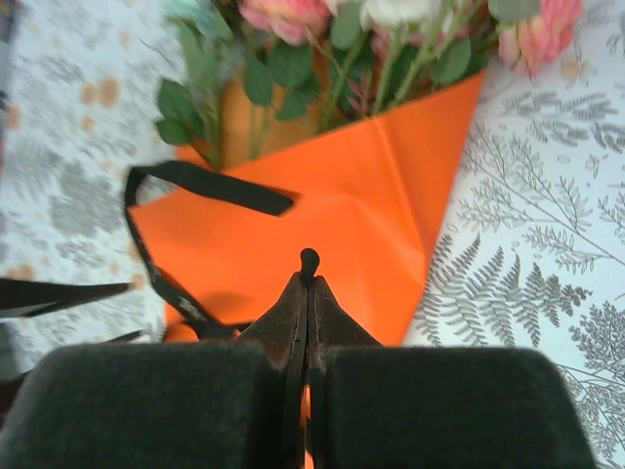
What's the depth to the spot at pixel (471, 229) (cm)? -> 29.9
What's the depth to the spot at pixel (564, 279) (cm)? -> 27.2
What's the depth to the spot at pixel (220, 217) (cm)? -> 35.4
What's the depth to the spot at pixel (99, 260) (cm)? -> 49.3
